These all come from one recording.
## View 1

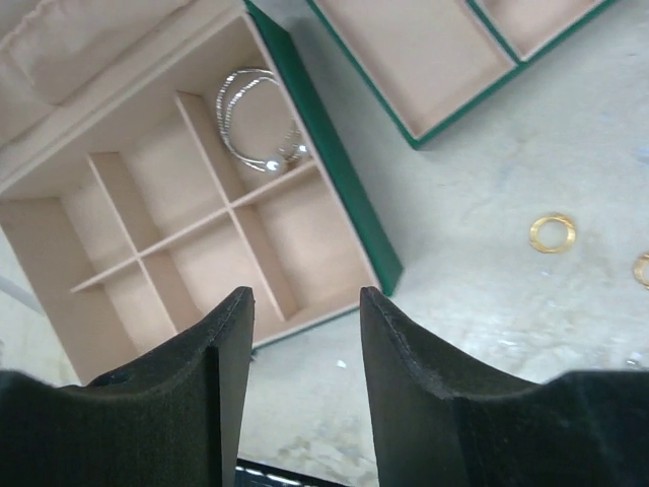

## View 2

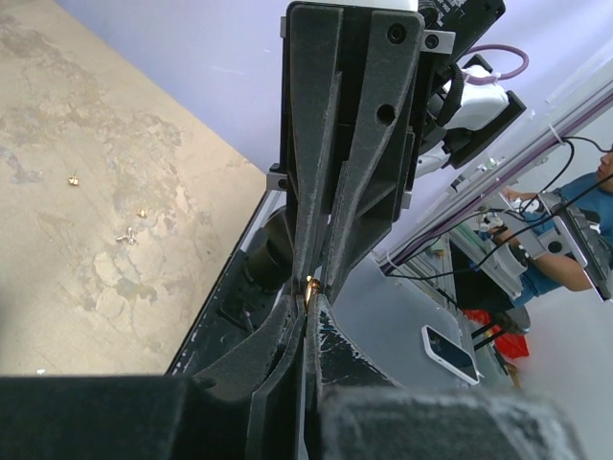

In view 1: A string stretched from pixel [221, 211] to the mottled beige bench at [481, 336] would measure 18.2 centimetres.
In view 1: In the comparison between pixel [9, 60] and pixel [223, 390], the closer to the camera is pixel [223, 390].
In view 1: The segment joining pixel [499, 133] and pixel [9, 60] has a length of 26.8 centimetres.
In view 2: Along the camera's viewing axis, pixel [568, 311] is 251.0 centimetres out.
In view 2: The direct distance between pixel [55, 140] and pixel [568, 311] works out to 287.2 centimetres.
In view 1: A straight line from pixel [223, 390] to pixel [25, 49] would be 22.1 centimetres long.
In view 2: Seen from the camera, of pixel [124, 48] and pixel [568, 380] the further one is pixel [568, 380].
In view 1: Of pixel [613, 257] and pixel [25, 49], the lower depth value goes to pixel [25, 49].
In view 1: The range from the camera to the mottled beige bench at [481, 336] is 28.1 centimetres.
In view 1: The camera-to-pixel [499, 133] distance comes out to 25.9 centimetres.
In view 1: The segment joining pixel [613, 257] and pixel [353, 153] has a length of 16.2 centimetres.
